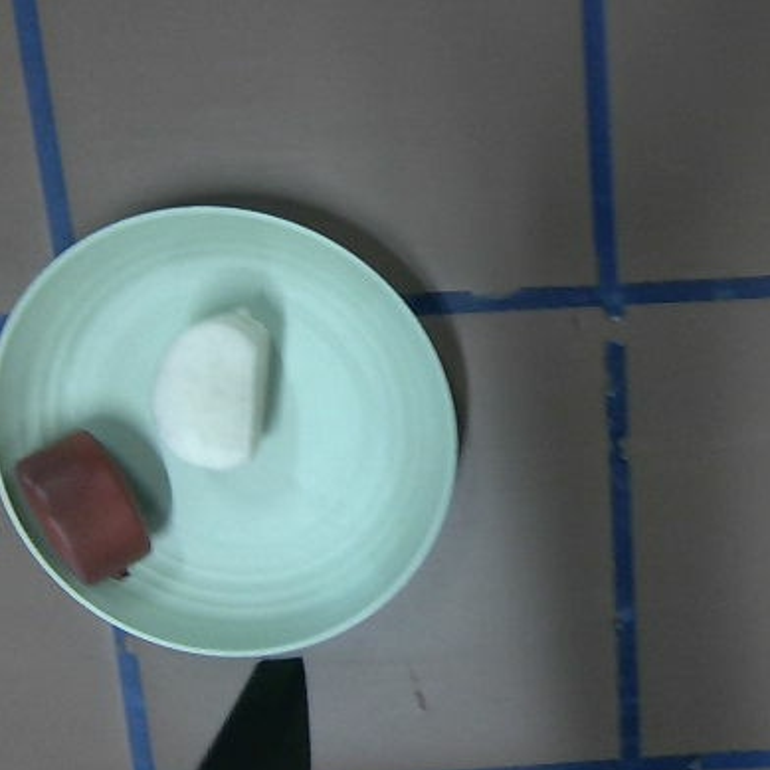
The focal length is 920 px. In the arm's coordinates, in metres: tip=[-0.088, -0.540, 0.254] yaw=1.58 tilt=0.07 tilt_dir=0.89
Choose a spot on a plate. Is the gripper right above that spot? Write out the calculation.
Plate: at (278, 549)
Spot straight below the gripper: (511, 384)
Gap right in the picture: about -0.112 m
Gap up in the picture: about -0.075 m
Picture right, in the arm's axes = (cos(yaw), sin(yaw)) = (cos(1.58), sin(1.58)) = (-0.009, 1.000)
Picture up, in the arm's axes = (-sin(yaw), cos(yaw)) = (-1.000, -0.009)
Move = gap right * picture right + gap up * picture up = -0.112 * (-0.009, 1.000) + (-0.075) * (-1.000, -0.009) = (0.076, -0.111) m
Target = tip + move = (-0.088, -0.540) + (0.076, -0.111) = (-0.012, -0.651) m
Distance to move = sqrt(0.076^2 + (-0.111)^2) = 0.135 m
Lined up (within 0.02 m)? 0.135 >= 0.02, so no
